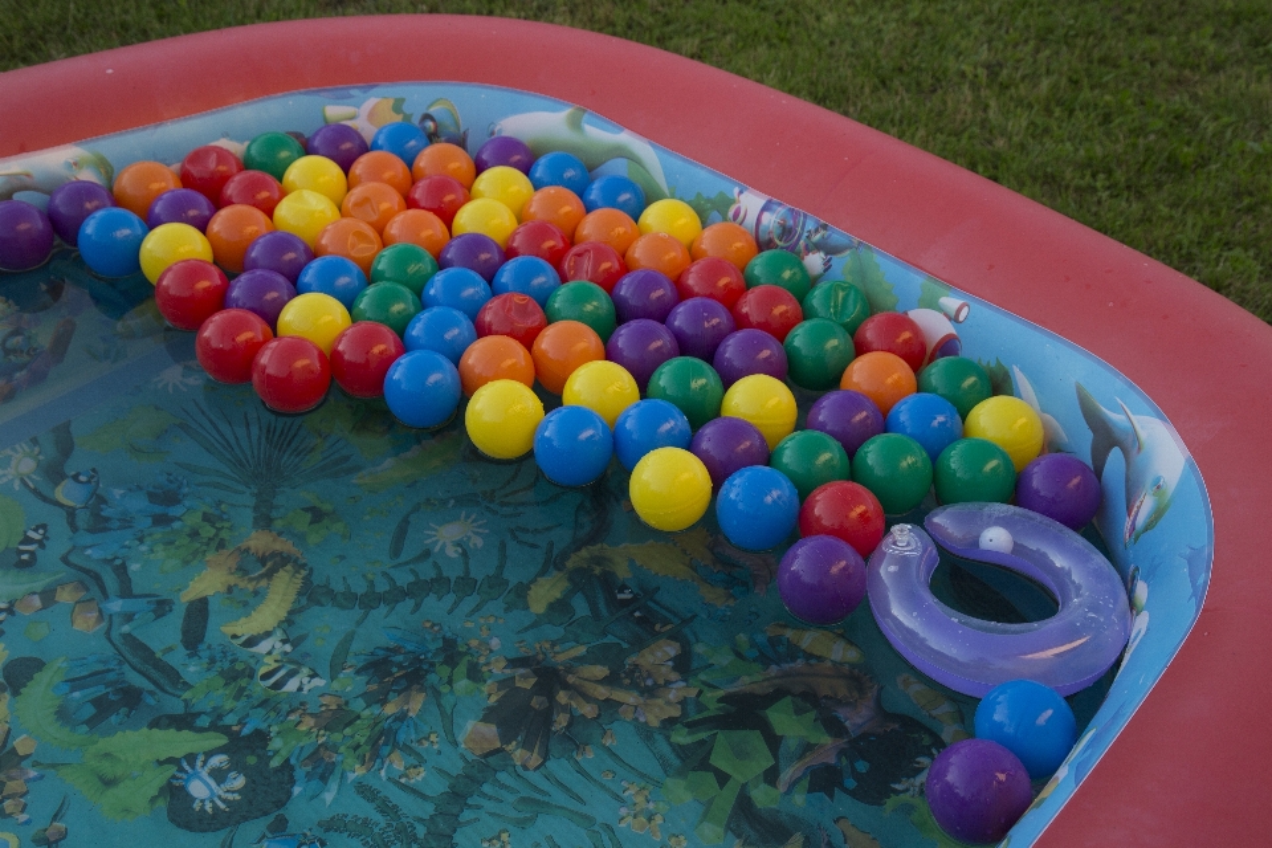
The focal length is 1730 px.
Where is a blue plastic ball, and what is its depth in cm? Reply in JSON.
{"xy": [1028, 724], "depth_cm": 123.8}
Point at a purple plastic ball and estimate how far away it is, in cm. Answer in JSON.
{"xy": [1059, 489], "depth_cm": 140.8}
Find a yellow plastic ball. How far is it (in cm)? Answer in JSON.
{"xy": [669, 489], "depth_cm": 139.0}
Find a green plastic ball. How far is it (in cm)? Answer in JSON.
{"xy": [974, 473], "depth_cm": 141.7}
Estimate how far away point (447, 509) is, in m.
1.452
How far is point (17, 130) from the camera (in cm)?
164.8
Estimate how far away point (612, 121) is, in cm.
176.6
